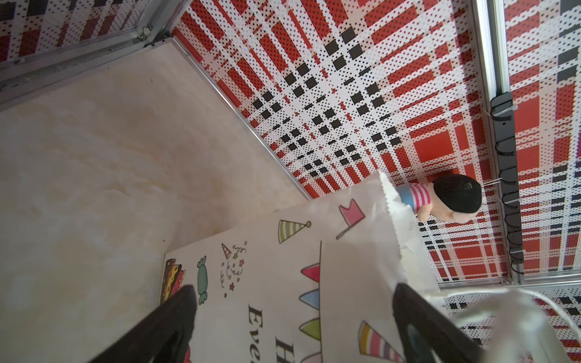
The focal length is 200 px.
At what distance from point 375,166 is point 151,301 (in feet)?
1.75

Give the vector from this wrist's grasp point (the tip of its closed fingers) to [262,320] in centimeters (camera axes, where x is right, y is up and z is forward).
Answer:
(-2.1, -3.7, 3.9)

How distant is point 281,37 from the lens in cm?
39.3

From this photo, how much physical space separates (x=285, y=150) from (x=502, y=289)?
3.001ft

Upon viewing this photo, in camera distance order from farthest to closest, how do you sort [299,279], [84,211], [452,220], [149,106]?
[452,220] > [149,106] > [84,211] > [299,279]

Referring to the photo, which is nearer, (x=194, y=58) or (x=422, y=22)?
(x=422, y=22)

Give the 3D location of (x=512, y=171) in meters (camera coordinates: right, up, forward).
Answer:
(0.471, 0.015, 0.437)

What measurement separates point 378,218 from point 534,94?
0.50 metres

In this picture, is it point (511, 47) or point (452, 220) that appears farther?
point (452, 220)

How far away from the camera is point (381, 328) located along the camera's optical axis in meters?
0.10

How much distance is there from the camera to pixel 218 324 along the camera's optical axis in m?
0.16

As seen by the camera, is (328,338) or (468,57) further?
(468,57)

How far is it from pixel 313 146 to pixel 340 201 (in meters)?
0.43

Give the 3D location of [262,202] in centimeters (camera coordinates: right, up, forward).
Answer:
(-6.7, -4.7, 44.0)

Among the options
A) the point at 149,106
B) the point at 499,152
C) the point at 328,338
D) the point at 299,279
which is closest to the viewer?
the point at 328,338

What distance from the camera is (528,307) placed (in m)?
0.08

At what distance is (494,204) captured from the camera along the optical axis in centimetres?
55.7

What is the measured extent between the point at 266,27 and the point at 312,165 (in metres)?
0.34

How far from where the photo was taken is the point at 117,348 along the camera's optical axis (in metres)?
0.06

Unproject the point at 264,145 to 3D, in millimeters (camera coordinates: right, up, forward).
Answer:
(-74, 82, 534)

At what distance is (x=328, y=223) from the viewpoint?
13.2cm

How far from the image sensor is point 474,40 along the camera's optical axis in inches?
13.10

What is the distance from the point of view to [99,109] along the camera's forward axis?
0.25 meters

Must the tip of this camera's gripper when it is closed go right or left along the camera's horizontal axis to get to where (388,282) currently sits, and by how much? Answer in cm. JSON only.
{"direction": "right", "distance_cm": 4.7}

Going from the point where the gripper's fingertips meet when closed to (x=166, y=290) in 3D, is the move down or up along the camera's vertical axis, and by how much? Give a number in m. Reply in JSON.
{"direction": "down", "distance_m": 0.064}

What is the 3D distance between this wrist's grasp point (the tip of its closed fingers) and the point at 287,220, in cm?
6.0

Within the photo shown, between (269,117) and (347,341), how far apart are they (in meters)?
0.48
